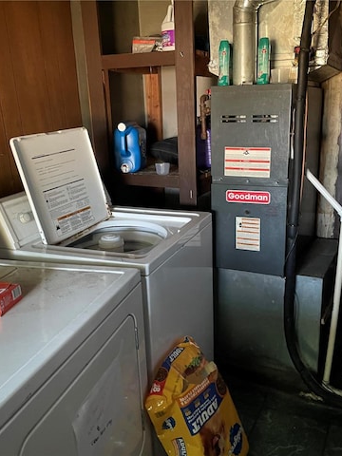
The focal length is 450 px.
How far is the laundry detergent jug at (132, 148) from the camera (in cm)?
229.9
